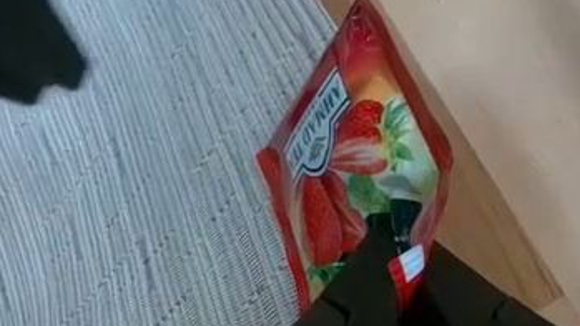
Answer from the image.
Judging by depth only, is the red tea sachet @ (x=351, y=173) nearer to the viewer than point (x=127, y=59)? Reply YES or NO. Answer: YES.
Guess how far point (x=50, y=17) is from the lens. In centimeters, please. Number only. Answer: 16.5
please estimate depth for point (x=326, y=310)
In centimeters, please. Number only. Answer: 7.0
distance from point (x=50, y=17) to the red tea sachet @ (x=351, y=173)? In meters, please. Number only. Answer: 0.104
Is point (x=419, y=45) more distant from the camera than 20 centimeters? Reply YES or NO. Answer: NO.
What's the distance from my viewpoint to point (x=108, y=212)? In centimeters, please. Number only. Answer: 24.1
